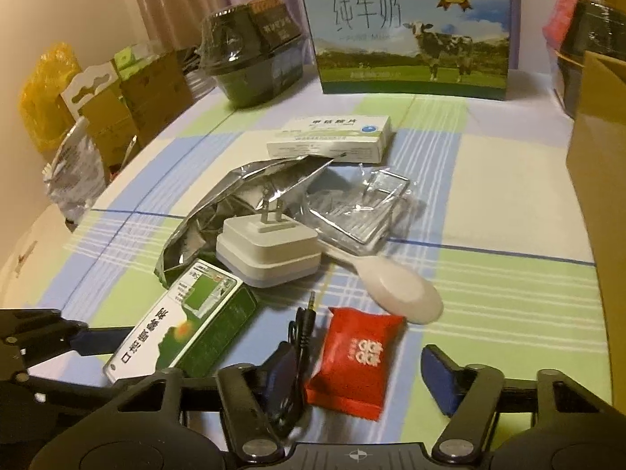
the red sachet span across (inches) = 1.5
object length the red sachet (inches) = 2.4
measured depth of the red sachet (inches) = 7.0
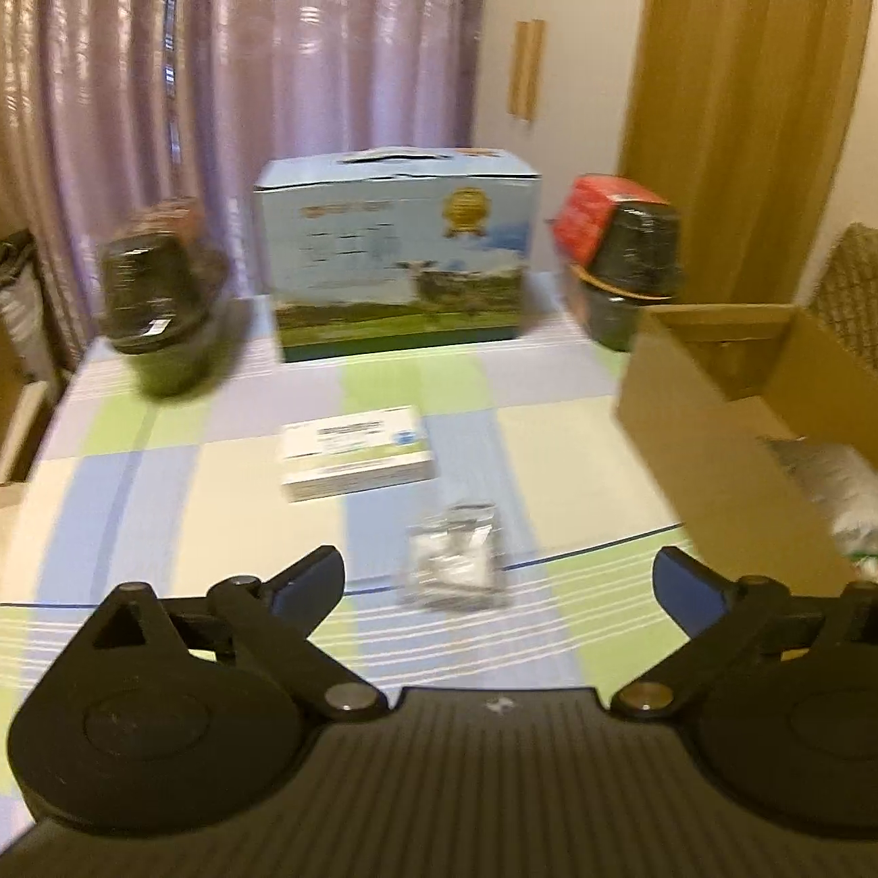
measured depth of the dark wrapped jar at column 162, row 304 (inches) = 14.8
